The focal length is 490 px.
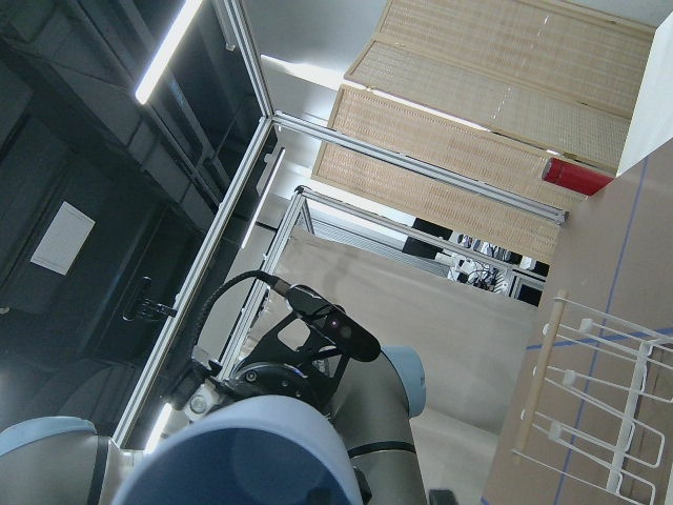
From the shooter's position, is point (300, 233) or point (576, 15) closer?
point (300, 233)

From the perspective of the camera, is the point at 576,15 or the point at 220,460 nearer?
the point at 220,460

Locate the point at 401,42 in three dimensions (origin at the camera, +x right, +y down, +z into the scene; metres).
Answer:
(0.282, -0.913, 2.127)

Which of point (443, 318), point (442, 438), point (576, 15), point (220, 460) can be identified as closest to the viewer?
point (220, 460)

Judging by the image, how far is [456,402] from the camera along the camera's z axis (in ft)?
5.810

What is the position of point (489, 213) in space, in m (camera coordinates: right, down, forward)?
(0.585, -0.145, 1.858)

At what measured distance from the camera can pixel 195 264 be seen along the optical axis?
4.435 ft

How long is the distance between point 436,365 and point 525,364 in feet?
1.878

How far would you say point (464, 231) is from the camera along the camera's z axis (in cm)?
186.1

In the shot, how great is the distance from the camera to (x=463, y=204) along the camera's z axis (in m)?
1.870

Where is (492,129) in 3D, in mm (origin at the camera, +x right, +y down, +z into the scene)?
(613, -476, 1909)

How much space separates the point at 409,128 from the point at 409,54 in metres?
0.450

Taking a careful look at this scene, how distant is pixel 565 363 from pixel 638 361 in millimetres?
306

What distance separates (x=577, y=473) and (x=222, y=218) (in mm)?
1053

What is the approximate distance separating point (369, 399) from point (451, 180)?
3.400 ft

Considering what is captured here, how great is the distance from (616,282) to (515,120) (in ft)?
3.914

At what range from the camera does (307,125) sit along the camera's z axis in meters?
1.441

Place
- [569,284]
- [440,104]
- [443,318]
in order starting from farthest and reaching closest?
1. [440,104]
2. [443,318]
3. [569,284]

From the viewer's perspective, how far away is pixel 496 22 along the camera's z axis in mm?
2146

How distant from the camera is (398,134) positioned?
6.181 ft

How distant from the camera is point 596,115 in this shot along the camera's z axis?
1.982m

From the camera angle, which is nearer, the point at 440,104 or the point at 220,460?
the point at 220,460

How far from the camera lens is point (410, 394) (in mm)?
477
